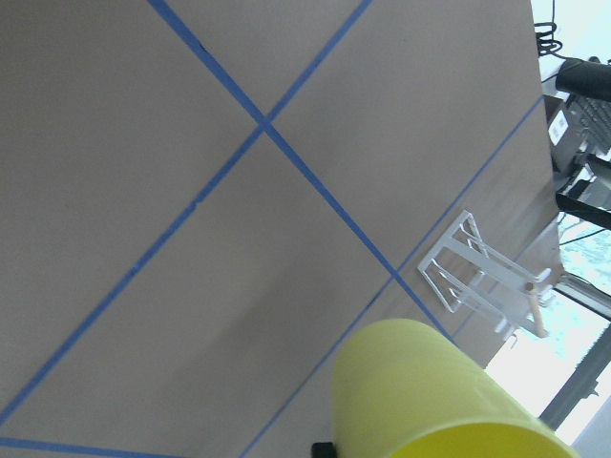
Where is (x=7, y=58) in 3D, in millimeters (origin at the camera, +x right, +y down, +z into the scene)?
(-197, -114, 291)

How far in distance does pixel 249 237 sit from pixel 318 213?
97mm

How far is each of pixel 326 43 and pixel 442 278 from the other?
52.7 cm

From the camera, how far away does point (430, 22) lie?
51.1cm

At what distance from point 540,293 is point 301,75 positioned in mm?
491

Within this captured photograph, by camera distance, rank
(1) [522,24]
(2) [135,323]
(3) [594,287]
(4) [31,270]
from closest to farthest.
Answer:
(4) [31,270] < (2) [135,323] < (1) [522,24] < (3) [594,287]

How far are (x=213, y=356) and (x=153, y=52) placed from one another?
35.3 cm

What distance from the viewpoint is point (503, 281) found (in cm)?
69.2

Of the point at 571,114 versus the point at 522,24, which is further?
the point at 571,114

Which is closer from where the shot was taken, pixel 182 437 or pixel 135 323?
pixel 135 323

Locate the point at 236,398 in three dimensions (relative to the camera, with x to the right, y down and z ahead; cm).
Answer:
(-9.6, 23.0, 61.1)

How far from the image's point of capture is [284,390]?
2.220 ft

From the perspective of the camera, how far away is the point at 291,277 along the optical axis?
563 millimetres

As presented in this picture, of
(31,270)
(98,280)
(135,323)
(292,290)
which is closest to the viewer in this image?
(31,270)

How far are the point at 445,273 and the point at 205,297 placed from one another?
49.0cm

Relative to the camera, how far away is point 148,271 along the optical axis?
0.431 meters

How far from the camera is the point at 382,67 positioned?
49.6cm

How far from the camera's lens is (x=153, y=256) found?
1.396 ft

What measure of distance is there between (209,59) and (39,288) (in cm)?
24.0

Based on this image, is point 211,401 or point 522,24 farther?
point 522,24

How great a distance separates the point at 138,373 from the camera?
1.579 feet

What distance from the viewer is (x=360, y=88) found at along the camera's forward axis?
1.612ft

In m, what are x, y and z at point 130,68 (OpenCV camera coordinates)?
(-0.135, -0.125, 0.340)
